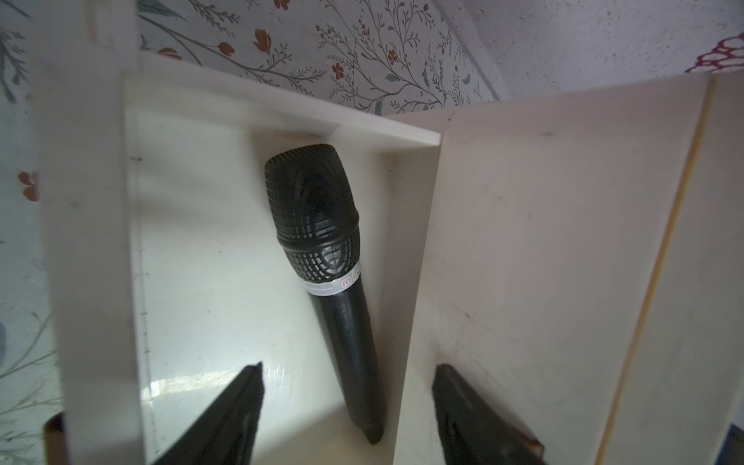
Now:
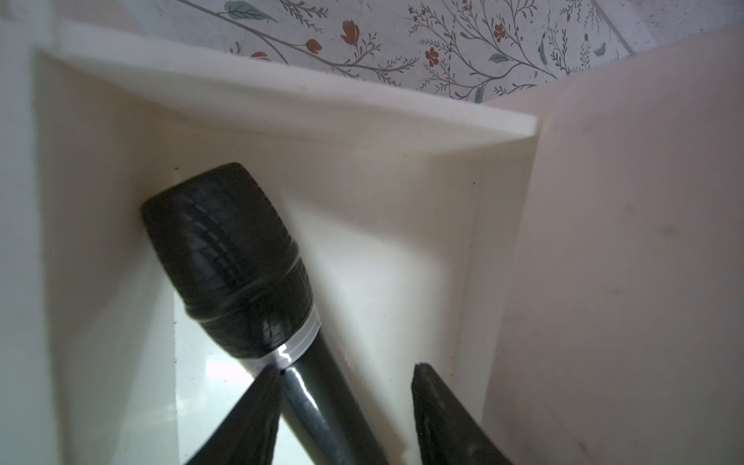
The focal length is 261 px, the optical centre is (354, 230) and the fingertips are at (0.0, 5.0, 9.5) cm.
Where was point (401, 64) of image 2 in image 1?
[311, 74]
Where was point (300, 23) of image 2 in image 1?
[212, 25]
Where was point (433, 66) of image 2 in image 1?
[339, 78]
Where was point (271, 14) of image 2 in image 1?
[180, 12]
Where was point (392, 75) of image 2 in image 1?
[303, 84]
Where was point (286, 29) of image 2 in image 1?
[197, 29]
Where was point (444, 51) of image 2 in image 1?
[348, 67]
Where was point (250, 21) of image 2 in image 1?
[157, 16]
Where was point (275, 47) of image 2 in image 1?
[185, 44]
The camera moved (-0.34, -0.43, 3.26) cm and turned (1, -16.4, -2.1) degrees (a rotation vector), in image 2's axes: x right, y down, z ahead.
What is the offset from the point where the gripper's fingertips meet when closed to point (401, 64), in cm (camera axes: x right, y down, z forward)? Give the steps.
In image 1: (311, 74)
Lens distortion: small, but non-square pixels can throw off triangulation
Estimated depth ≈ 21.6 cm
Right of the camera ≈ 4.0 cm
Down from the camera ≈ -12.9 cm
From the fingertips = (right, down, depth) - fingertips = (4.0, -12.9, 21.6) - (0.0, 5.0, 9.5) = (4.0, -17.9, 12.1) cm
Is that point where the fingertips would close? no
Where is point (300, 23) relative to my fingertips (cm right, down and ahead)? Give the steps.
In image 1: (212, 25)
Lens distortion: small
Corrected for the turn = (212, 25) rotated by (-1, 16.4, 2.1) degrees = (305, 48)
Parallax in y = 48 - 23 = 25 px
Pixels from centre = 48 - 230 = -182 px
Depth = (focal length · move down - pixels from centre · move ahead) / parallax = (261 · (-0.43) - (-182) · 3.26) / 25 = (-112.23 - (-593.32)) / 25 = 481.09 / 25 = 19.2 cm
Right of the camera ≈ -3.9 cm
Down from the camera ≈ -14.3 cm
From the fingertips = (right, down, depth) - fingertips = (-3.9, -14.3, 19.2) - (0.0, 5.0, 9.5) = (-3.9, -19.3, 9.7) cm
Is that point where the fingertips would close? no
